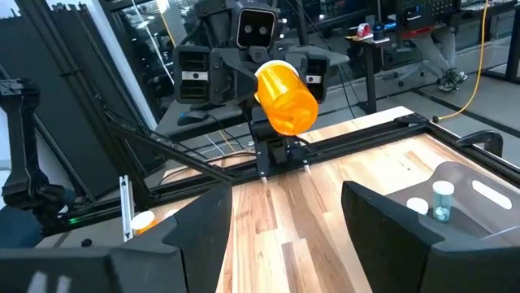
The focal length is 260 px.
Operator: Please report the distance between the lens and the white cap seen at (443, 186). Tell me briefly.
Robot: About 39.7 centimetres.
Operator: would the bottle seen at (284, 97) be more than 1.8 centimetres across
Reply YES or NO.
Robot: YES
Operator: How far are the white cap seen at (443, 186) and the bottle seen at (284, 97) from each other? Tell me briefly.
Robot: Somewhere around 34.3 centimetres.
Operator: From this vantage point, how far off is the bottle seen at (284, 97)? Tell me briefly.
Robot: Somewhere near 18.9 centimetres.
